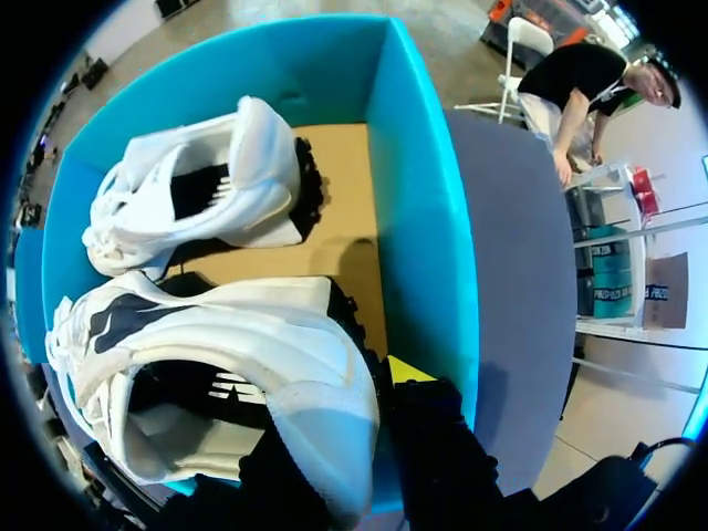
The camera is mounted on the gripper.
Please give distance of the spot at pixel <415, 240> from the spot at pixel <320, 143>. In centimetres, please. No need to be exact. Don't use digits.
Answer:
sixteen centimetres
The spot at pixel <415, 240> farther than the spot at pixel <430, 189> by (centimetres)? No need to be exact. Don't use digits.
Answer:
three centimetres
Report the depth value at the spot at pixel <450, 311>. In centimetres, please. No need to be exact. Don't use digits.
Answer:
nine centimetres
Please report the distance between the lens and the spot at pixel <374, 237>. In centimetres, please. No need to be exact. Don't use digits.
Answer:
twenty-two centimetres
